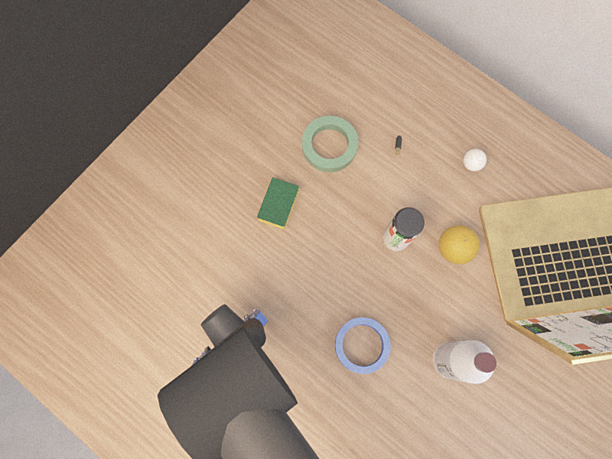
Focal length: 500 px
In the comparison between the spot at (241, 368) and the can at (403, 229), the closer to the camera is the spot at (241, 368).
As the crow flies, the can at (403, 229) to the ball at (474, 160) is 9.8 inches.
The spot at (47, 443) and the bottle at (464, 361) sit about 58.7 inches from each other.
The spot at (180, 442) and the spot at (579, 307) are 31.3 inches apart.
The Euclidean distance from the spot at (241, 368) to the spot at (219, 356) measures 1.3 inches.
